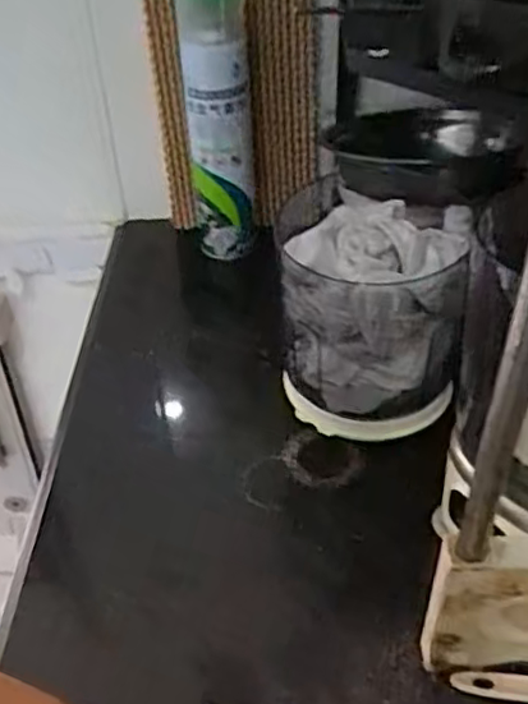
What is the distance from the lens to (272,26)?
694 millimetres

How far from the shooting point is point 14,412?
1070mm

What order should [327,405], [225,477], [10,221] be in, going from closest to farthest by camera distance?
[327,405]
[10,221]
[225,477]

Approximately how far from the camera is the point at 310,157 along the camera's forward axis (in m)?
0.783

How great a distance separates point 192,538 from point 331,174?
59.2 centimetres

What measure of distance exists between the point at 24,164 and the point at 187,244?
22.0 cm

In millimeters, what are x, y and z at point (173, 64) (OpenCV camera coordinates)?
(-88, -278, 717)

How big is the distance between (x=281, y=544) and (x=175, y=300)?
15.25 inches

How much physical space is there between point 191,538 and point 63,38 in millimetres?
690

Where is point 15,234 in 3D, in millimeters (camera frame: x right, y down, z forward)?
(-308, -146, 907)

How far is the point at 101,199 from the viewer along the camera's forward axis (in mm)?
876

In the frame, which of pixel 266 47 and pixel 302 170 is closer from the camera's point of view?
pixel 266 47

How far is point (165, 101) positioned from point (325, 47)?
16.7 cm

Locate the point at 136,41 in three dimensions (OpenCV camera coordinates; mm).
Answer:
(-126, -306, 731)

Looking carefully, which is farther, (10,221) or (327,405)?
(10,221)

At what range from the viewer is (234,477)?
41.13 inches

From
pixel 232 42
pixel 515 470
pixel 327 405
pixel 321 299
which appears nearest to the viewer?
pixel 515 470

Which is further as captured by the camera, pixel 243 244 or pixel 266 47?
pixel 243 244

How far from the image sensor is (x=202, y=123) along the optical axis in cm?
71.8

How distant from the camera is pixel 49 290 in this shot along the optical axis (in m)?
0.937

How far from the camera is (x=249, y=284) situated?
2.856 ft

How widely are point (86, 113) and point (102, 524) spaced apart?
623 mm

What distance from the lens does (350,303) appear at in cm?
51.5
